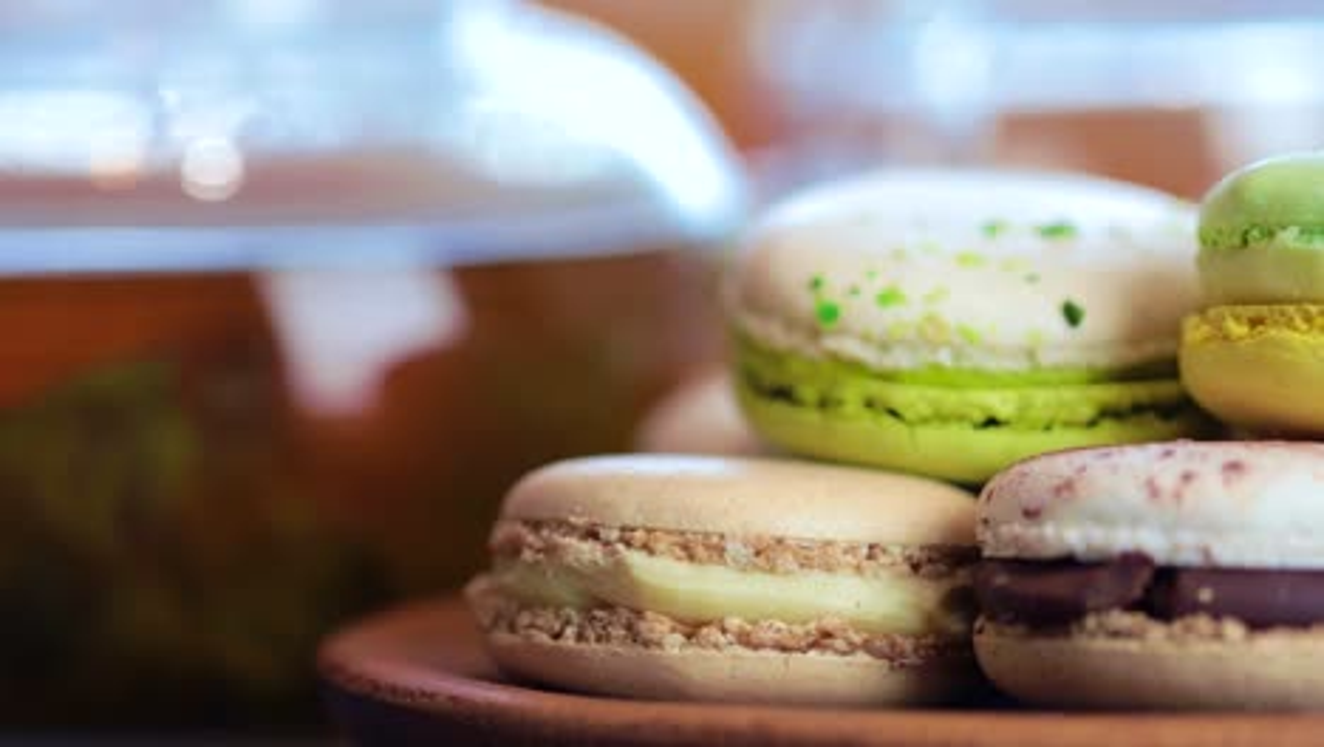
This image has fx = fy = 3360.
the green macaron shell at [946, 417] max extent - 1.7in
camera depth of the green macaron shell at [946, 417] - 12.7in
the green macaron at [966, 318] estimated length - 1.8in
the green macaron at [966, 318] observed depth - 12.7in
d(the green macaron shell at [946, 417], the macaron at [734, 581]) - 1.2in
